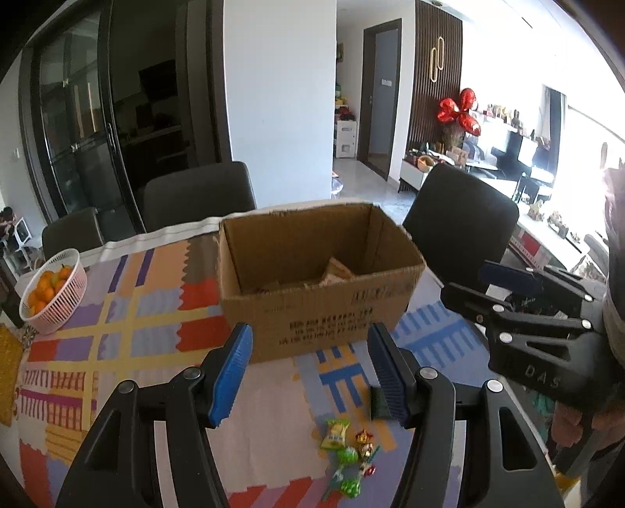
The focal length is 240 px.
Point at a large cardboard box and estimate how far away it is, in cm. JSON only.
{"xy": [272, 262], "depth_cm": 38.4}
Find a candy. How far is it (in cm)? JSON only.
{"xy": [337, 427], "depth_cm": 23.9}
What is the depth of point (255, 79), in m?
0.940
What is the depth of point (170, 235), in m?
0.565
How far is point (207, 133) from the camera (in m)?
1.180
